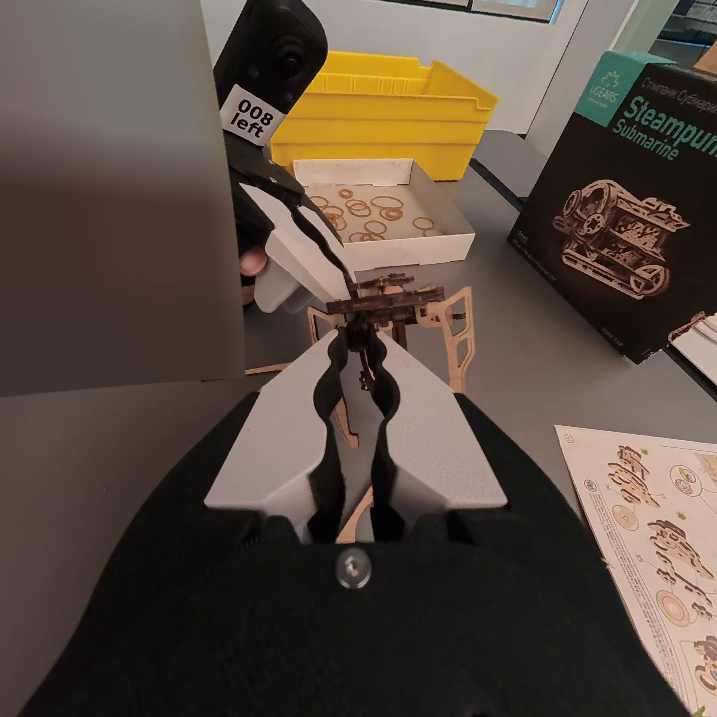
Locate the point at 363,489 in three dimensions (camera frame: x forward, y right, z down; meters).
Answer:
(0.190, 0.003, 0.083)

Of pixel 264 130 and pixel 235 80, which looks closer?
pixel 235 80

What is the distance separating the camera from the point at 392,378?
101 mm

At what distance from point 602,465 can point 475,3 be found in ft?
10.724

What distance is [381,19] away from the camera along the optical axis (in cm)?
202.1

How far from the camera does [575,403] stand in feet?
0.803

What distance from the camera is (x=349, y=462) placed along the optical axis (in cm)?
19.9

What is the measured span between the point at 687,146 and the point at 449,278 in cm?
18.5

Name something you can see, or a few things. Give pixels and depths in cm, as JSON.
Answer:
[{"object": "yellow bin", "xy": [388, 116], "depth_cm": 36.9}]

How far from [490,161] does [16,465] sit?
2.287 feet

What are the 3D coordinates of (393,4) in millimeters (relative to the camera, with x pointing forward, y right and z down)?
(1981, 228, -2331)

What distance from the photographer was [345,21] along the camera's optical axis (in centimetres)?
199.0

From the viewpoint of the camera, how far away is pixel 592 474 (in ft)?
0.687

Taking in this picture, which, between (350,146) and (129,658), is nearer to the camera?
(129,658)

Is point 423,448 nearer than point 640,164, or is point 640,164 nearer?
point 423,448

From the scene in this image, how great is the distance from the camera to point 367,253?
30.2 cm

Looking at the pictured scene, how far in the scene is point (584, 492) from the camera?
201 millimetres

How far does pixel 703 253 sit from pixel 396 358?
264 mm
